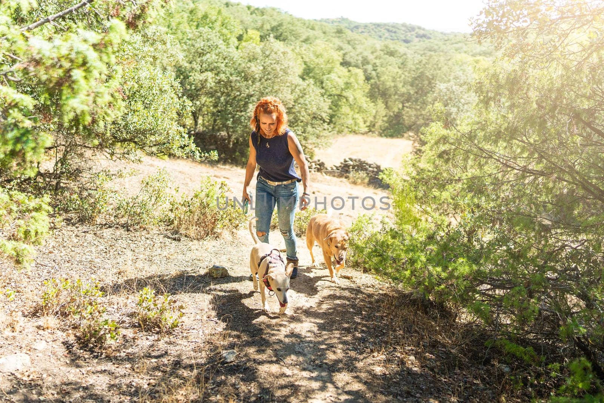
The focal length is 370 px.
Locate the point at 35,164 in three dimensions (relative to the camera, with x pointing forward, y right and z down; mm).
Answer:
(3195, -2290, -321)

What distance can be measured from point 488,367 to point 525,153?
2893 millimetres

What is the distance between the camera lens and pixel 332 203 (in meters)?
13.1

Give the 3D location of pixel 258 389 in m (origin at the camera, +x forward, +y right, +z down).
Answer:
(3.08, -0.36, 1.56)

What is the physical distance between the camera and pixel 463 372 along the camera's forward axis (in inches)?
146

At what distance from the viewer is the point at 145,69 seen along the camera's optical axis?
7.11 m

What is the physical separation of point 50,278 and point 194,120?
1750cm

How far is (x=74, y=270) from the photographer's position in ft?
16.1

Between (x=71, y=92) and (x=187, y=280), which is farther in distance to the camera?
(x=187, y=280)

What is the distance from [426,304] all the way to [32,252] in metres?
4.39

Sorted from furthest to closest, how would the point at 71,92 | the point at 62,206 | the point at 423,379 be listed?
the point at 62,206
the point at 423,379
the point at 71,92

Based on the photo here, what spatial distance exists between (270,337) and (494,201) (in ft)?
10.9

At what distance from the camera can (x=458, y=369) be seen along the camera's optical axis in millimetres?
3738

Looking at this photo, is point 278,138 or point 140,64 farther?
point 140,64

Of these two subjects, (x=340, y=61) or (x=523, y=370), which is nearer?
(x=523, y=370)

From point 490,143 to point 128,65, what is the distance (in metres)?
5.81

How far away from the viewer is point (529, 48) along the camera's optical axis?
4754 millimetres

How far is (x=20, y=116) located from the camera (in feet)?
8.01

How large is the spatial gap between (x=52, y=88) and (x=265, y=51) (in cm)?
2057

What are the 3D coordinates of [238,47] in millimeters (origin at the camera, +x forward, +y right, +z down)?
(29375, -4999, -12177)

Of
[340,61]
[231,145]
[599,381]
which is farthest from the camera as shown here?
[340,61]

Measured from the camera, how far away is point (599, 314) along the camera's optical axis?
3188mm

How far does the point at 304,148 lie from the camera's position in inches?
916
